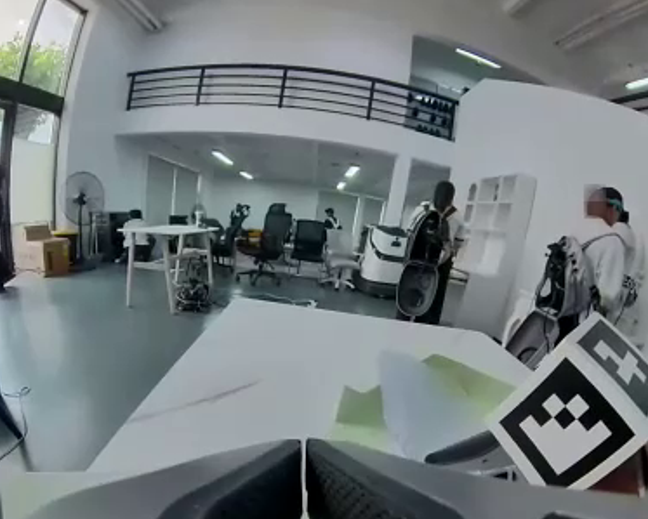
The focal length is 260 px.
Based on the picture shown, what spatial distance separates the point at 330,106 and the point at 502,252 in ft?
14.260

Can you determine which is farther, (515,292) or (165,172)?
(165,172)

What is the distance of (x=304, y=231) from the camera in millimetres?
5030

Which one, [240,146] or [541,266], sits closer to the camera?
[541,266]

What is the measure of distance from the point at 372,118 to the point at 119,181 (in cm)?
582.4

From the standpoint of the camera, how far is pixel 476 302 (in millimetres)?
3154

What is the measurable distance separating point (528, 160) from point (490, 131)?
48.70 inches

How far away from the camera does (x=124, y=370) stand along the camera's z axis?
1.484 metres

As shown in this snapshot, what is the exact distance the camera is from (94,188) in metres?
3.770

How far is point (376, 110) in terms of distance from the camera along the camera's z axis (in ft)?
17.557

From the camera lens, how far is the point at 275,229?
4407 mm

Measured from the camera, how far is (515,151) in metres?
3.445

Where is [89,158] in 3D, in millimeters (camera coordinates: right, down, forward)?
(-4660, -2286, 4202)

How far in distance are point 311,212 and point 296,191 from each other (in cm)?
78.5

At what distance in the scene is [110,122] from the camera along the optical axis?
4.561m

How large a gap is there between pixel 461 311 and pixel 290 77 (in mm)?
5496

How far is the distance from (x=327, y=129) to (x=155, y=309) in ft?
15.105

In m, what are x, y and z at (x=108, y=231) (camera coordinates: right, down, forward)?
(-4.169, -0.712, 4.295)

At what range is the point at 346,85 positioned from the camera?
17.300 ft

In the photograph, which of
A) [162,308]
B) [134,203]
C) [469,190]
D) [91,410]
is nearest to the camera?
[91,410]

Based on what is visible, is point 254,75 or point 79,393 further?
point 254,75

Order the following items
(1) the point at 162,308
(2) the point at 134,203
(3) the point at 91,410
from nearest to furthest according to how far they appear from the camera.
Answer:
(3) the point at 91,410 < (1) the point at 162,308 < (2) the point at 134,203

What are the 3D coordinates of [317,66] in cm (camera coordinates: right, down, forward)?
(-9.4, -416.6, 522.1)
